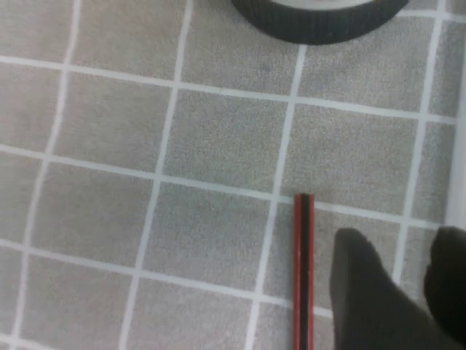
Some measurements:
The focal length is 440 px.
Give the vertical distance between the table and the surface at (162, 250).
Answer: It's 0.0cm up.
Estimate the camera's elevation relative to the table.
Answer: The camera is at 17.6cm.
